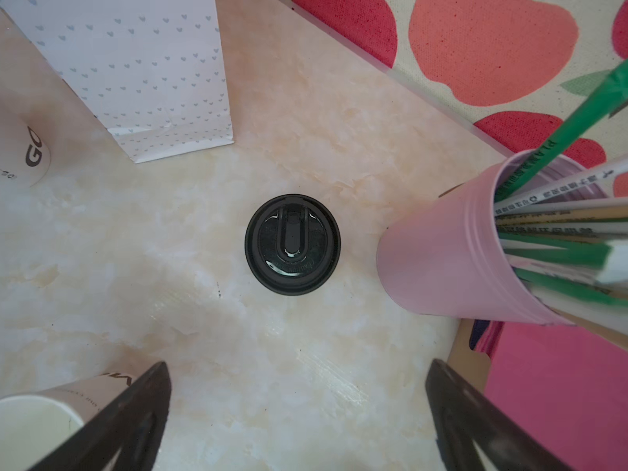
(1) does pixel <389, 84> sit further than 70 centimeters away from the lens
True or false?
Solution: false
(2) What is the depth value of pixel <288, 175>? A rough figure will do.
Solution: 32 centimeters
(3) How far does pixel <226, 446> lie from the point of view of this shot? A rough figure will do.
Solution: 24 centimeters
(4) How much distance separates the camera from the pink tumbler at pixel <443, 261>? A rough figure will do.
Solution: 22 centimeters
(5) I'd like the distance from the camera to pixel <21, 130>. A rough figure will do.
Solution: 21 centimeters
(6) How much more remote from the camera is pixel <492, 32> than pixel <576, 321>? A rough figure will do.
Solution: 18 centimeters
